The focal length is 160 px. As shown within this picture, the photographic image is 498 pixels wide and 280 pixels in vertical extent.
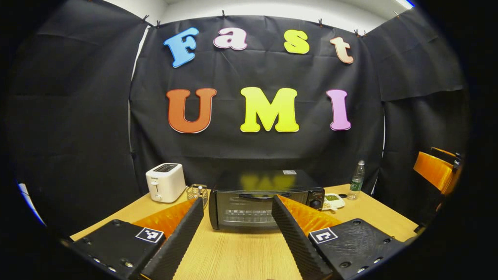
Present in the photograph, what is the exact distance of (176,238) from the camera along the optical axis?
0.233ft

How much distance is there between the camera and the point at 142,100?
748mm

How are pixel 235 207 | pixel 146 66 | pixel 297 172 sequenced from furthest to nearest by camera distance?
pixel 146 66
pixel 297 172
pixel 235 207

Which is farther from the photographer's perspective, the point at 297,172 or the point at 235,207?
the point at 297,172

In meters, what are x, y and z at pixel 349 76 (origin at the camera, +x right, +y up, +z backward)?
(0.713, 0.491, -0.830)

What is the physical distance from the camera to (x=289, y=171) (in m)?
0.56

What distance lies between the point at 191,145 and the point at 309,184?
2.174ft

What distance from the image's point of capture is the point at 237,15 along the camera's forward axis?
2.601 ft

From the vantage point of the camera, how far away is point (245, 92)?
2.768 feet

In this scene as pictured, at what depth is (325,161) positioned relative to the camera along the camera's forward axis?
2.757 feet

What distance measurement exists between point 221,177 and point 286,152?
447 mm

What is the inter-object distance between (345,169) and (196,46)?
4.322 feet

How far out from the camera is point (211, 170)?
2.758ft

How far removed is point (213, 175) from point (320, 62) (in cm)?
106.5

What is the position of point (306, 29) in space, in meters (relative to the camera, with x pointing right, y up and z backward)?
(0.458, 0.931, -0.832)

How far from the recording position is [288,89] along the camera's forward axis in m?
0.85

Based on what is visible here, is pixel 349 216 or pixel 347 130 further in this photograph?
pixel 347 130
